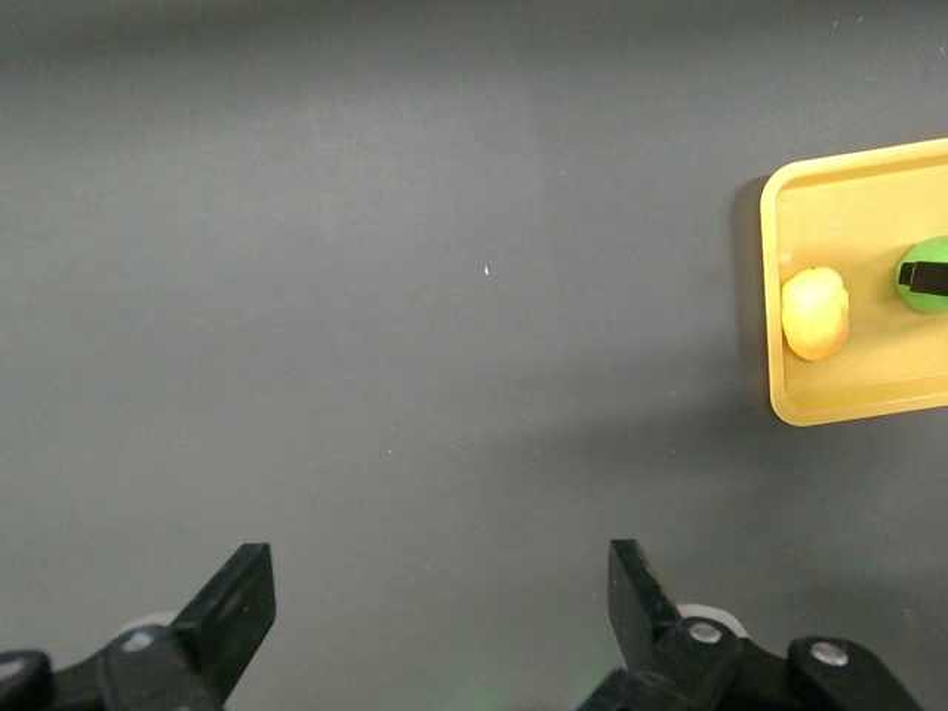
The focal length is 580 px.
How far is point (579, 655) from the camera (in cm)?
67.4
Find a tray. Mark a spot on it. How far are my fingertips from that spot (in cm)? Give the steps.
Where the fingertips would meet: pixel (442, 578), depth ≈ 16.4 cm
Tray: pixel (848, 214), depth ≈ 57.0 cm
Forward = object depth − fingertip depth = 57.0 − 16.4 = 40.6 cm
Right of the fingertips ≈ 38.0 cm
Down from the fingertips ≈ -21.0 cm
Straight-line distance = √(forward² + right² + down²) = √(40.6² + 38.0² + (-21.0)²) = 59.4 cm
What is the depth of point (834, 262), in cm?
57.9
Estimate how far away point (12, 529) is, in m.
0.644
